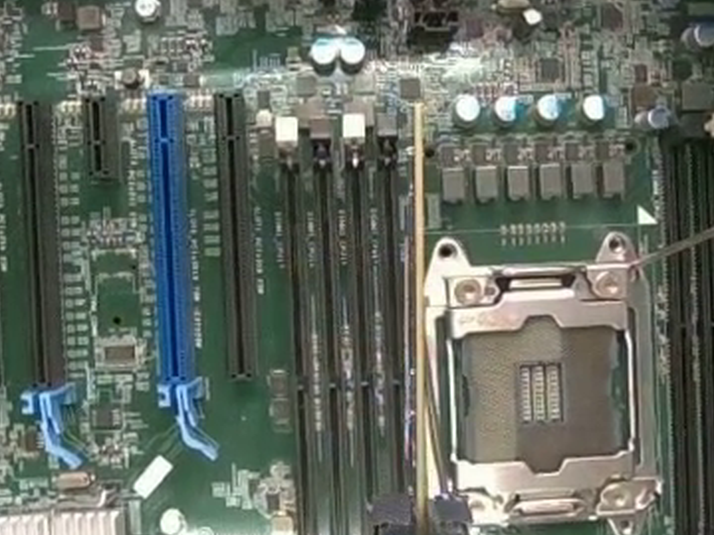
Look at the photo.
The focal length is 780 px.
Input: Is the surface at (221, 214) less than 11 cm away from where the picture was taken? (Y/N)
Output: N.
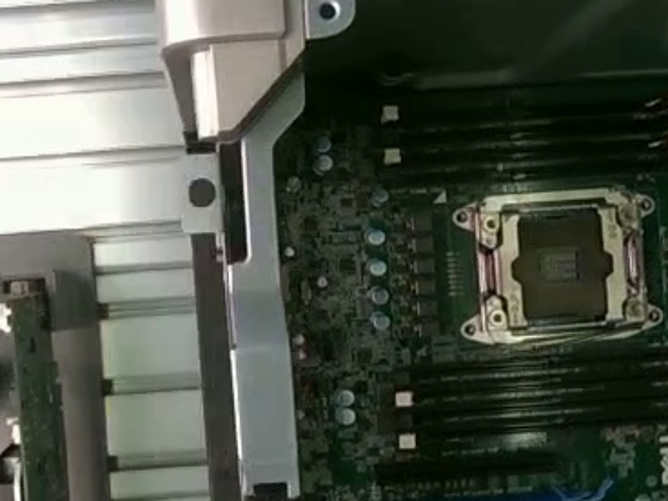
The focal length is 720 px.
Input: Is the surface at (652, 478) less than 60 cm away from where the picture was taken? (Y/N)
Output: Y.
